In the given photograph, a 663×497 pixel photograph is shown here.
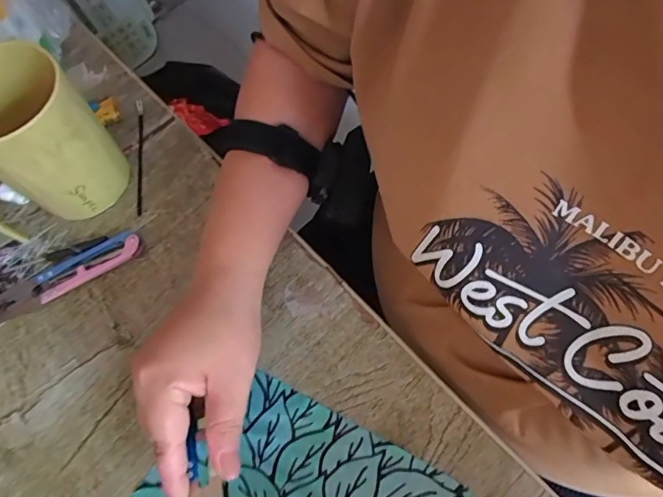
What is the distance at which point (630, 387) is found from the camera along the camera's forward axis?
0.629ft

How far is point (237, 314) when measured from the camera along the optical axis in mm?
289

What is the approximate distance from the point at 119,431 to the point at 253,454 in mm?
92

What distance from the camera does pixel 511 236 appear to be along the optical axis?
20.9cm

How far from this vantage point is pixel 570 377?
21.2cm

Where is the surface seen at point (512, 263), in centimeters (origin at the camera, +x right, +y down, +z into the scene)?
(8.2, 0.7, 21.4)

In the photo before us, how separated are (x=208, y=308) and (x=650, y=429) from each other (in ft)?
0.734

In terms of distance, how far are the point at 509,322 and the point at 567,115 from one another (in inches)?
3.81

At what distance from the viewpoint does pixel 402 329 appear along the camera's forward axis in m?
0.332

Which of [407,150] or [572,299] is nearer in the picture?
[572,299]

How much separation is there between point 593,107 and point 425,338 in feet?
0.604

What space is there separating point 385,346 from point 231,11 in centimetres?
165.8

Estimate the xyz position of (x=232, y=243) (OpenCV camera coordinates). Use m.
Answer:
(-0.062, -0.003, 0.304)

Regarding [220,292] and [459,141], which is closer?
[459,141]

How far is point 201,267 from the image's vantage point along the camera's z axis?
0.988 ft

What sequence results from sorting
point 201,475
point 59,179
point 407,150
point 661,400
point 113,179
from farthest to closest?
point 113,179 → point 59,179 → point 201,475 → point 407,150 → point 661,400

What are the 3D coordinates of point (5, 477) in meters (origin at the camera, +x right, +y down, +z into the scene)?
(-0.207, 0.145, 0.315)

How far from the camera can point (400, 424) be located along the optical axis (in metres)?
0.307

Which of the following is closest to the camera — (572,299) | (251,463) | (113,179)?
(572,299)

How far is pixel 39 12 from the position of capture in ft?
1.347

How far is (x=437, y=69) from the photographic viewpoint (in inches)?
8.00

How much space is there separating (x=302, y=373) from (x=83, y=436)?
0.147m

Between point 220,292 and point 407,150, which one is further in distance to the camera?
point 220,292
